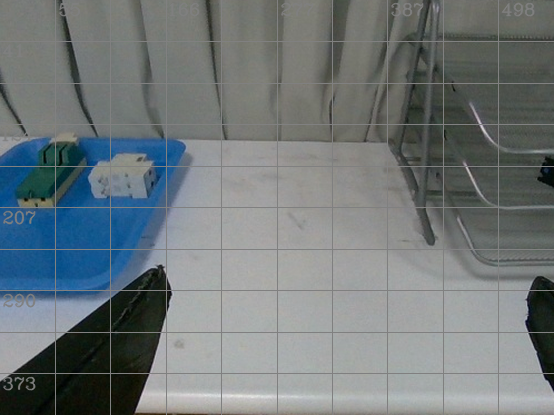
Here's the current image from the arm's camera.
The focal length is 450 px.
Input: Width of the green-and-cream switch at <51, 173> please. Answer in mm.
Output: 55
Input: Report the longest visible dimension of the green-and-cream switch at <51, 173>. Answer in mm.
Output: 117
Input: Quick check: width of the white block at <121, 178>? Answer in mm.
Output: 84
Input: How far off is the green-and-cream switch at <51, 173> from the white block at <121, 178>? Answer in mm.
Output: 98
